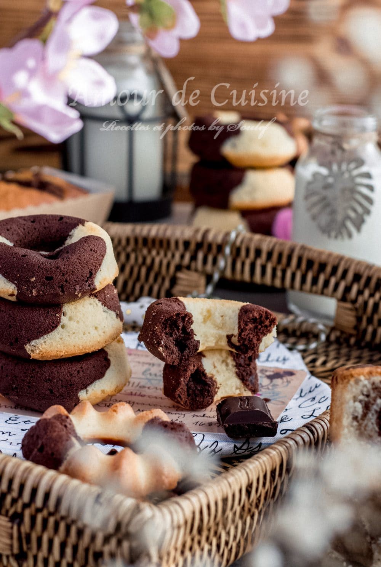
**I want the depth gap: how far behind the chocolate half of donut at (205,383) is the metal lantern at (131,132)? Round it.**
~12 inches

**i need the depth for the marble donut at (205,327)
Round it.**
~21 inches

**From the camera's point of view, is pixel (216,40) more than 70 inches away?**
No

